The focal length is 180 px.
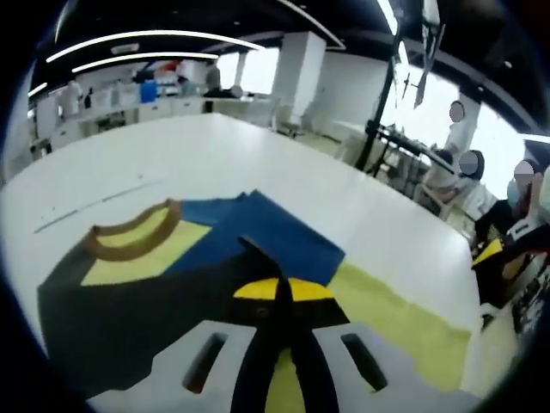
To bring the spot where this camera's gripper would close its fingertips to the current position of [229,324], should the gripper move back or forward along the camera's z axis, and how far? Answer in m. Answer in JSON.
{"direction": "back", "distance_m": 0.066}

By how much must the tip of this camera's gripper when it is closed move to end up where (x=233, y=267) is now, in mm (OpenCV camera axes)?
(-41, 7, 29)

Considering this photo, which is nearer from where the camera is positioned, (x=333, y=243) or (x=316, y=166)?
(x=333, y=243)

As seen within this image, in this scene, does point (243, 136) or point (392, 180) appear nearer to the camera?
point (243, 136)

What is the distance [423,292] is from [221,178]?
0.35 metres

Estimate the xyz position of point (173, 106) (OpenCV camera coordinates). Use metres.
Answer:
(-1.230, -1.090, 1.583)

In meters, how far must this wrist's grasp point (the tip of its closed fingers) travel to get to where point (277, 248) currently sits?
0.06

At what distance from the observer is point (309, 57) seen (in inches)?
122.63

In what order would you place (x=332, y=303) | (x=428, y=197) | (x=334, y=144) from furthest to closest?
(x=334, y=144), (x=428, y=197), (x=332, y=303)

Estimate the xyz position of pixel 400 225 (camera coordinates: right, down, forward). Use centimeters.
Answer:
(21.6, 4.2, 28.3)

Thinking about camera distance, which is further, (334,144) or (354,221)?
(334,144)

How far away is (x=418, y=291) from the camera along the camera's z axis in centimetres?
16.3

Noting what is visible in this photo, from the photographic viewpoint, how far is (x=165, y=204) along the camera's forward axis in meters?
0.20

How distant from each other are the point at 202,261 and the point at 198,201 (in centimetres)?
9.9

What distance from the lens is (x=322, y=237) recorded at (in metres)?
0.20

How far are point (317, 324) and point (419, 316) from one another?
0.581 feet

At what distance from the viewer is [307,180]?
1.152 ft

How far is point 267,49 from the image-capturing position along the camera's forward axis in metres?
3.88

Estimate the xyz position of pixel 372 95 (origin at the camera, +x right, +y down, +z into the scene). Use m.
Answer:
(2.133, -2.518, 3.385)

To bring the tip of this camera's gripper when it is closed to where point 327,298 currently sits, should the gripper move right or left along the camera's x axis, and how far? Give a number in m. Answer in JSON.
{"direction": "right", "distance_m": 0.026}

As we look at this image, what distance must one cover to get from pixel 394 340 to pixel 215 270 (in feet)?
0.60

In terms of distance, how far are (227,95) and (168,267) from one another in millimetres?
2659

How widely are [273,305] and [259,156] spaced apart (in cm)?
37.0

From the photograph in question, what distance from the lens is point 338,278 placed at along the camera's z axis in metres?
0.17

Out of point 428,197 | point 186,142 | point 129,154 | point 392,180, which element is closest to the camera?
point 129,154

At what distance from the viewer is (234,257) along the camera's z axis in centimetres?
16.3

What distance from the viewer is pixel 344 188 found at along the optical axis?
1.162 feet
